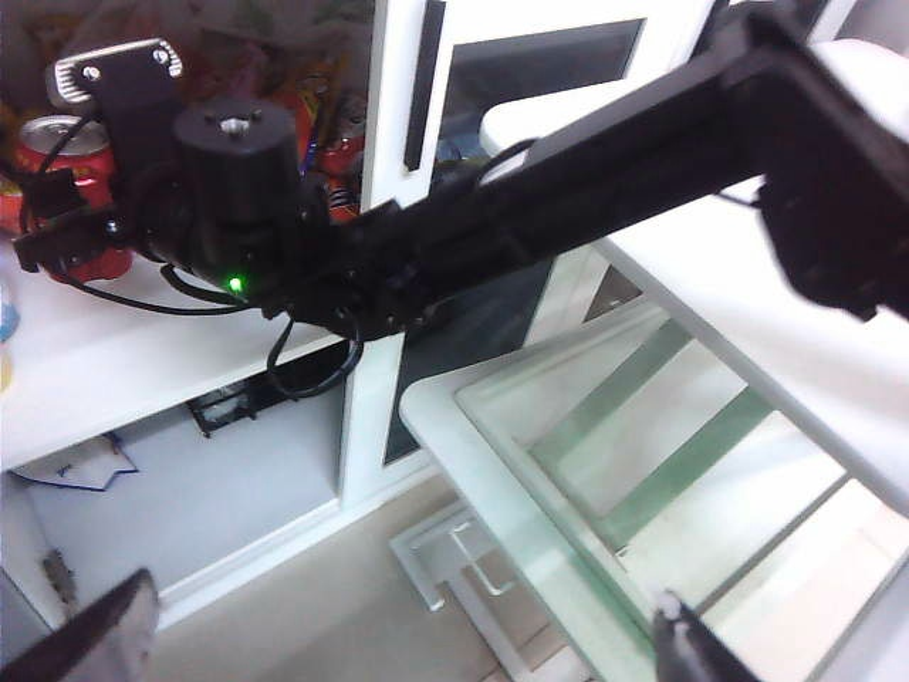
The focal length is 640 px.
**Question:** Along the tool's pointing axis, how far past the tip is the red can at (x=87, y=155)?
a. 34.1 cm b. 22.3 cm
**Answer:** a. 34.1 cm

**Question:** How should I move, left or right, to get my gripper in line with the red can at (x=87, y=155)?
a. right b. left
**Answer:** b. left

